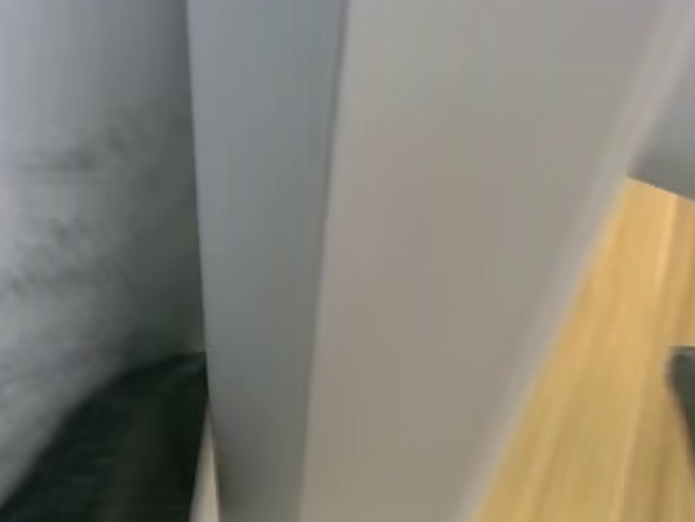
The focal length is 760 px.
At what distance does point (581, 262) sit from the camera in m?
0.063

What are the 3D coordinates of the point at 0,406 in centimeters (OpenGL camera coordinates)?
(-3.2, -1.4, -7.1)

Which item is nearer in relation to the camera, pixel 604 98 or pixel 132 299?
pixel 604 98

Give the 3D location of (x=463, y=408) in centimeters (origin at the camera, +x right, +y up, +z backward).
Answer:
(1.1, -1.4, -7.2)

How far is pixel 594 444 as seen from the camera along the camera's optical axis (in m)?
0.366

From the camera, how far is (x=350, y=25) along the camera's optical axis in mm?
53

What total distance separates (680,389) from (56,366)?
0.076 meters

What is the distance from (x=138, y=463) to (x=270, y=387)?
14 mm

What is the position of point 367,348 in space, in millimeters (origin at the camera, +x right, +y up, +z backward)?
(2, -8, -68)

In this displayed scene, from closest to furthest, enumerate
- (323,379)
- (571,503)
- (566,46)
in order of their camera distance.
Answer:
(566,46)
(323,379)
(571,503)

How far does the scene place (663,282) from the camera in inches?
19.55

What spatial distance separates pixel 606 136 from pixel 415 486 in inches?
1.69

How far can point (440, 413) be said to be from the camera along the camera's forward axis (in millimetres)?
72

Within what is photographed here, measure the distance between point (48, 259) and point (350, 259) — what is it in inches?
1.16

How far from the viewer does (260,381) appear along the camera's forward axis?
0.249 feet

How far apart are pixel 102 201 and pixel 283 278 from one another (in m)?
0.020

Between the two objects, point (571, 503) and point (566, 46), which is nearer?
point (566, 46)

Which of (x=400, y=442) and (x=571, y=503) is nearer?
(x=400, y=442)

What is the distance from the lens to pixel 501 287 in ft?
0.205

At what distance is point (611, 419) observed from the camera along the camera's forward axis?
38.3 centimetres

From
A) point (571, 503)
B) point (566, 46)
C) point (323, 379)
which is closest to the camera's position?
point (566, 46)

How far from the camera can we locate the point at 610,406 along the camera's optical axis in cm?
39.1
